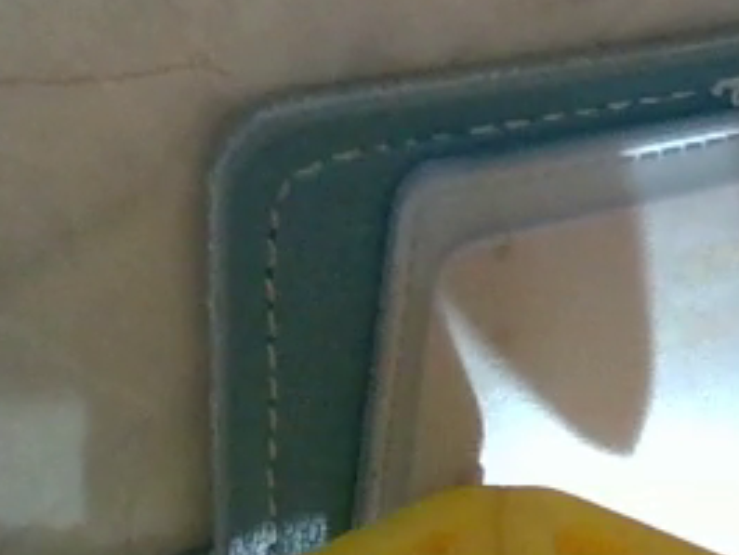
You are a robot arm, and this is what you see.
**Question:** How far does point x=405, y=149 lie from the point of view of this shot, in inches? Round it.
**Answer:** Approximately 3 in

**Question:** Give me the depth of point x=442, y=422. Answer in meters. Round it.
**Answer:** Approximately 0.09 m

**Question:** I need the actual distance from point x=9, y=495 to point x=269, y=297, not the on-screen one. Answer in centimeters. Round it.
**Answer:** Approximately 2 cm

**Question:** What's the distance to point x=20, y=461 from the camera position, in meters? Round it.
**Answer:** Approximately 0.08 m

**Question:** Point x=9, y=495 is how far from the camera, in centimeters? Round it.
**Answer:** Approximately 8 cm

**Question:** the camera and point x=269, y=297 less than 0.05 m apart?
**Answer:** No

